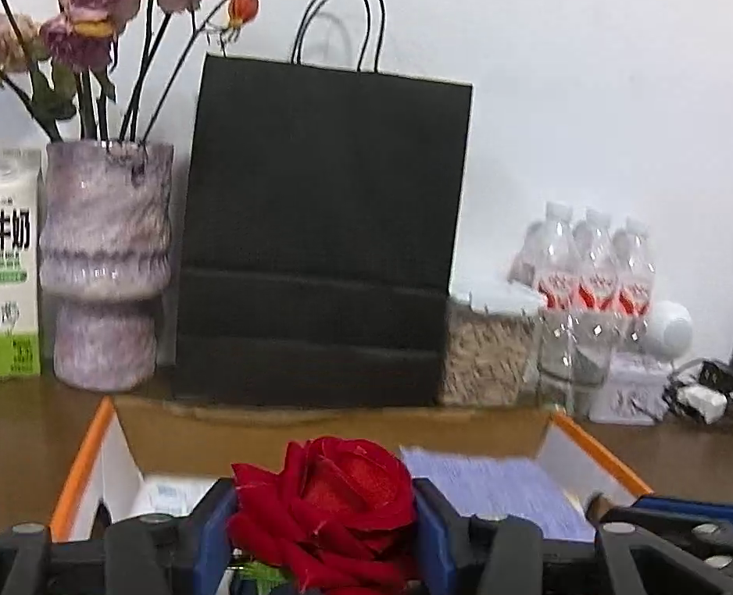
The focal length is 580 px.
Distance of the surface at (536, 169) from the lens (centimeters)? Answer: 67.4 centimeters
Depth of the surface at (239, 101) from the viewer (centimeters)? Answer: 49.9 centimeters
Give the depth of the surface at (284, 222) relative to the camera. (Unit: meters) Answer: 0.527 meters
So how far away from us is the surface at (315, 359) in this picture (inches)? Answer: 21.8 inches
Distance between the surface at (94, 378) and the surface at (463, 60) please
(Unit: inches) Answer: 20.7 inches
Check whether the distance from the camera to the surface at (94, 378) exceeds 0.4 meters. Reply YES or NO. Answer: YES
